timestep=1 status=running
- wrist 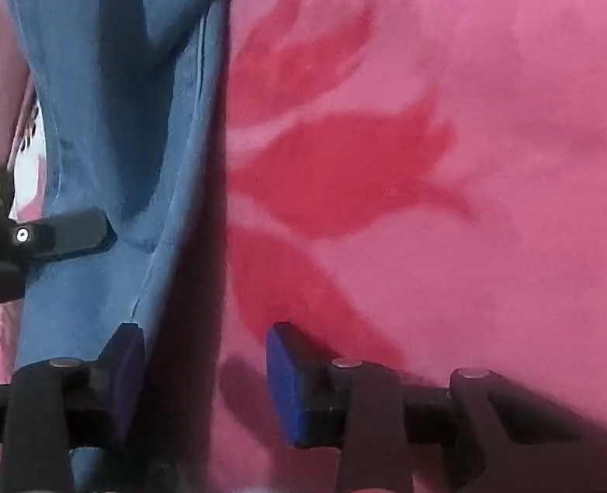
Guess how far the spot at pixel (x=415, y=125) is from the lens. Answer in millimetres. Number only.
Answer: 132
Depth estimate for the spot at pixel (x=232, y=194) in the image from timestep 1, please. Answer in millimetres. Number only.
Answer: 181
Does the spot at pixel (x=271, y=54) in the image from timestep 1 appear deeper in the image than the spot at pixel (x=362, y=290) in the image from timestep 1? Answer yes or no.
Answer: yes
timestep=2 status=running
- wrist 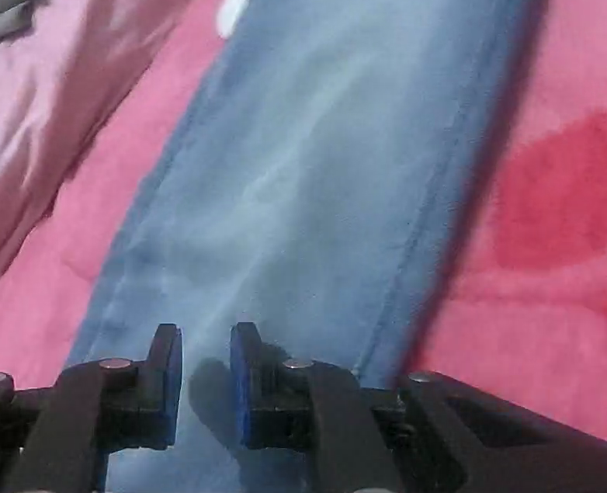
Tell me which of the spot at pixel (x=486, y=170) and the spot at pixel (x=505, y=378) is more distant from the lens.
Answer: spot at pixel (x=486, y=170)
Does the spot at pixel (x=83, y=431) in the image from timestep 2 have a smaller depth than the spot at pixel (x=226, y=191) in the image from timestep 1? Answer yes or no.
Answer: yes
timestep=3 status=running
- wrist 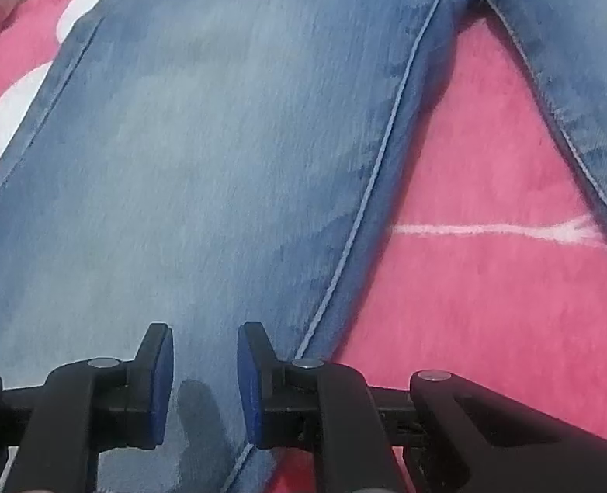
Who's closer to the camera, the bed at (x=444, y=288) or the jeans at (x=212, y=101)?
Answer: bed
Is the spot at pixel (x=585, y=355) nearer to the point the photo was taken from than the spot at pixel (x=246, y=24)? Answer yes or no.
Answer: yes
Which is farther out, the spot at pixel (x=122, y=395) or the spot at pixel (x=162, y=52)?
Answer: spot at pixel (x=162, y=52)
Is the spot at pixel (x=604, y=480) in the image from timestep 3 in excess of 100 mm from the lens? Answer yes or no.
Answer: no
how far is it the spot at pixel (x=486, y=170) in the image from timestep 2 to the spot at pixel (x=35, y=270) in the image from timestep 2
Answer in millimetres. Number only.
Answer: 275
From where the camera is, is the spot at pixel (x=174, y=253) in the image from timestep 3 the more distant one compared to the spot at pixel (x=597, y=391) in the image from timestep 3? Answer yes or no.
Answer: yes
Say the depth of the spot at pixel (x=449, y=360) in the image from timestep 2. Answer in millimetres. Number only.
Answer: 146
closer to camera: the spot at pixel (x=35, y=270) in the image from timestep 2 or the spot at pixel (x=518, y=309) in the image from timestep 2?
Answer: spot at pixel (x=518, y=309) in the image from timestep 2
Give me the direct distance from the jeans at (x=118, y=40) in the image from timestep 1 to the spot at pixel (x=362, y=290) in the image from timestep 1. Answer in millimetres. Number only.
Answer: 128
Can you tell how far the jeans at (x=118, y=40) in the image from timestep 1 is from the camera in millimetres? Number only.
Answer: 191
